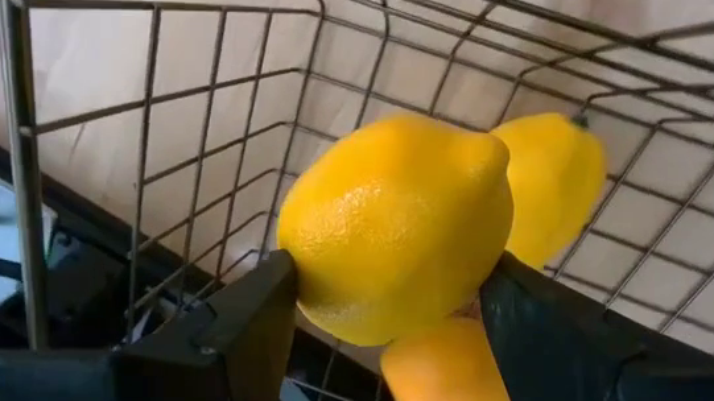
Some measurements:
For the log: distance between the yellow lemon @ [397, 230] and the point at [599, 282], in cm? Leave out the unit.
17.3
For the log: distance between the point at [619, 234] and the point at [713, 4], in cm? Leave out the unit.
9.6
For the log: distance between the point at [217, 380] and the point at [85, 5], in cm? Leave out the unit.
7.4
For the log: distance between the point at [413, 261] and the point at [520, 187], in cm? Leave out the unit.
7.7
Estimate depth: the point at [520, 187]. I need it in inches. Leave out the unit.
5.7
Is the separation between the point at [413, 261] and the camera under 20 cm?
yes
